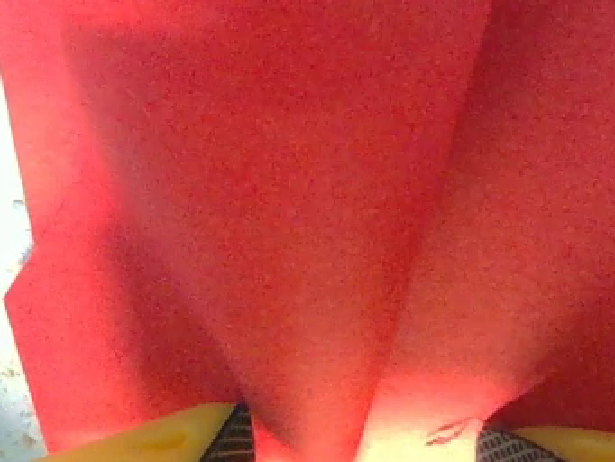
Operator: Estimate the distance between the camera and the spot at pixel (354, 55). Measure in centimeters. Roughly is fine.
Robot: 7
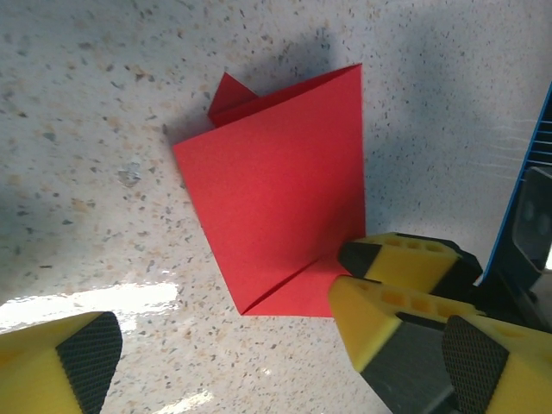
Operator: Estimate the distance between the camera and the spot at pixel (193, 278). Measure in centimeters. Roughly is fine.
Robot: 15
